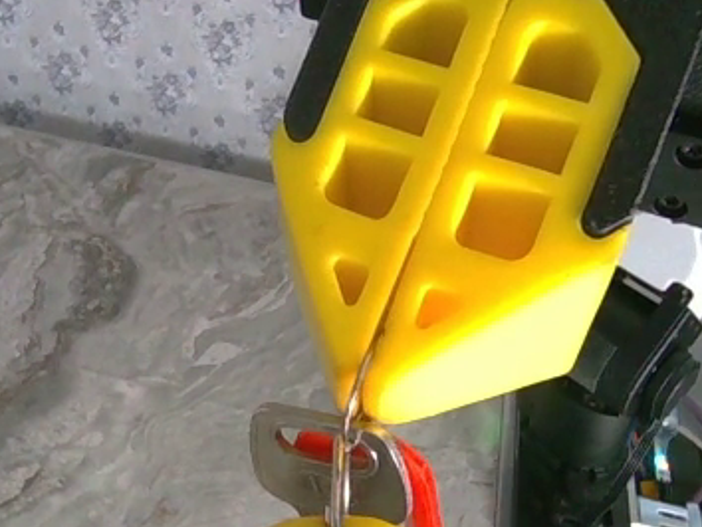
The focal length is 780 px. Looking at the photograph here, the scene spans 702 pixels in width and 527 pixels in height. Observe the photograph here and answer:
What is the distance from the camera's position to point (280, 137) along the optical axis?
111 mm

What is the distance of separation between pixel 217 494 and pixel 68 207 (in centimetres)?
32.6

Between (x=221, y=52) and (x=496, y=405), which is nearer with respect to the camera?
(x=496, y=405)

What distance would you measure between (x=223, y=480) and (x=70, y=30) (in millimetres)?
524

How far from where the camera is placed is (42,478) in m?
0.45

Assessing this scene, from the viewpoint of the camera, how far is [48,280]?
585mm

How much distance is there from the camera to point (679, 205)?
0.16 m

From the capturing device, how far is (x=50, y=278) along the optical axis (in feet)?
1.93

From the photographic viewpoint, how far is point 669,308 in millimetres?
409

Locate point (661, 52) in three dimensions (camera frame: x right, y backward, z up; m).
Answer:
(0.041, -0.105, 0.028)

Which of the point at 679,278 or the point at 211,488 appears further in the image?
the point at 211,488

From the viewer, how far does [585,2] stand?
4.27 inches

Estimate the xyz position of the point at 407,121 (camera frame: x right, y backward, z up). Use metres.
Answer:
(0.008, -0.113, 0.020)

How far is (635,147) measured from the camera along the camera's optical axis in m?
0.10

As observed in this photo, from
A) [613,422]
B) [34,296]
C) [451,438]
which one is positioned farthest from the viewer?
[34,296]

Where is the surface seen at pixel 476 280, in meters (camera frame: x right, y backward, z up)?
(0.016, -0.100, -0.002)

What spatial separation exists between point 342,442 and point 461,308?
0.076 ft

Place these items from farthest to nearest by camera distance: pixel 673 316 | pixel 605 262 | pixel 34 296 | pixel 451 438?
1. pixel 34 296
2. pixel 451 438
3. pixel 673 316
4. pixel 605 262

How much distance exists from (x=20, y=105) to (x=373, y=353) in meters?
0.84

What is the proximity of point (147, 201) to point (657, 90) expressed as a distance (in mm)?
625

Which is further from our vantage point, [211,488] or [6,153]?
[6,153]

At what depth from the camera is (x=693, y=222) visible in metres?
0.16

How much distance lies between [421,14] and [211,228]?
56.8 centimetres
